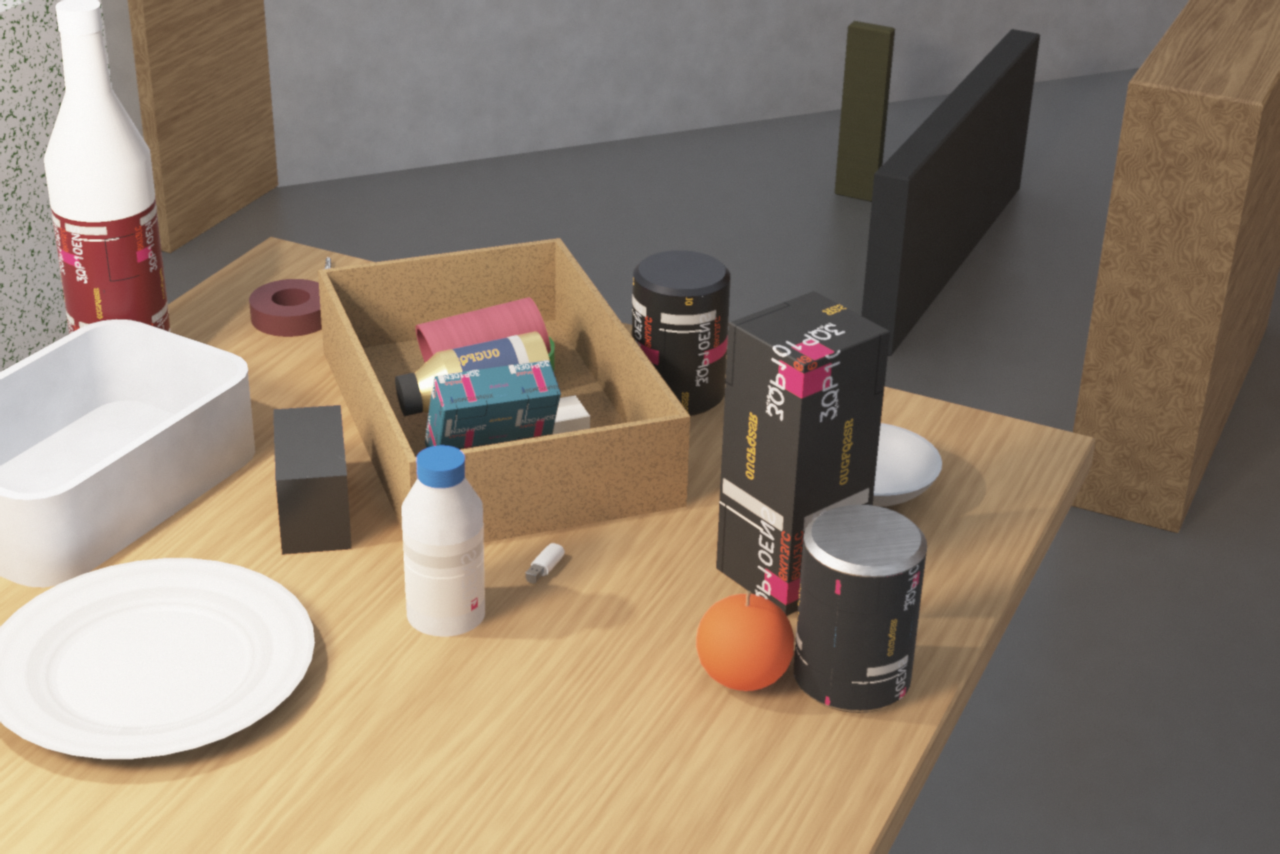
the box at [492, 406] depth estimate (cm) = 133
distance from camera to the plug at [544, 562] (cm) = 131
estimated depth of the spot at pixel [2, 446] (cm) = 141
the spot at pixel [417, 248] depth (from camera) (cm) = 389
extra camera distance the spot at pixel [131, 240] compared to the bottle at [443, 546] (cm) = 23
